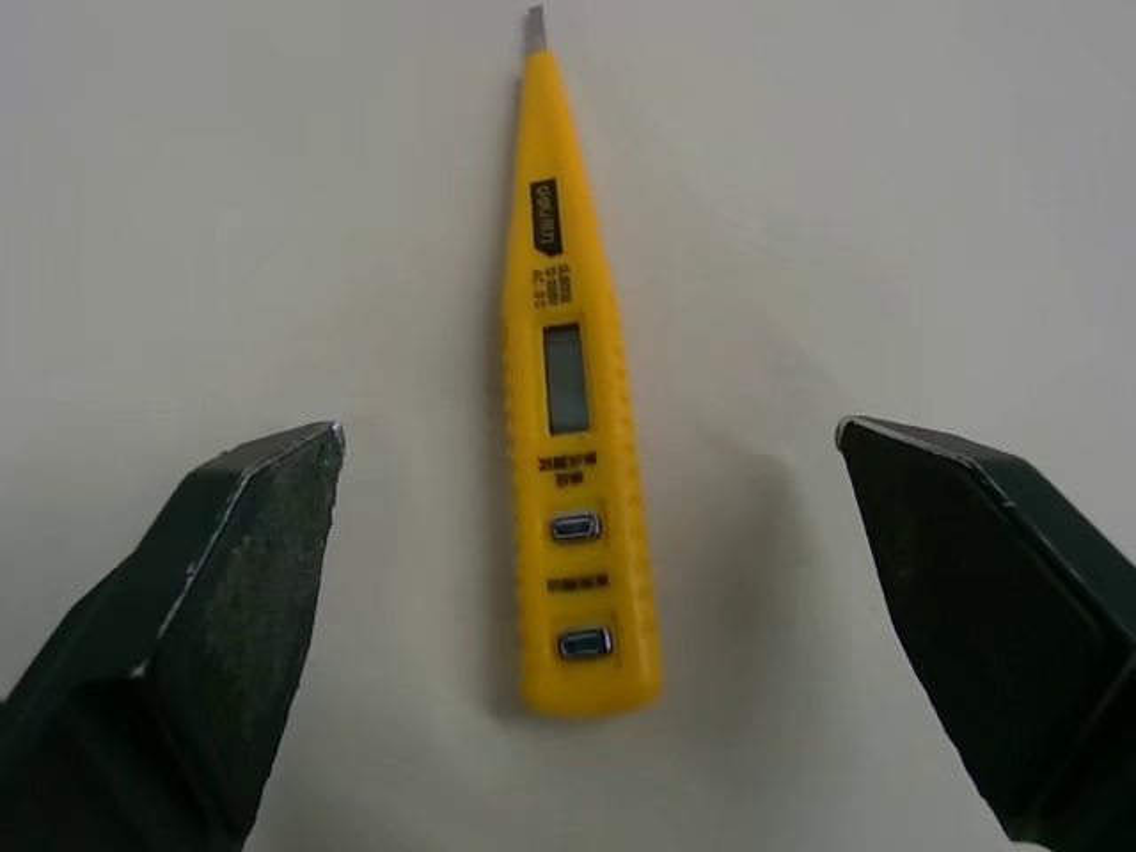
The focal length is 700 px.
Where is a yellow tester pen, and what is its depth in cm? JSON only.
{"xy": [590, 631], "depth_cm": 8.9}
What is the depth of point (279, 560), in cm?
7.6
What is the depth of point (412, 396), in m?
0.109
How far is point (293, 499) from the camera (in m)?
0.080
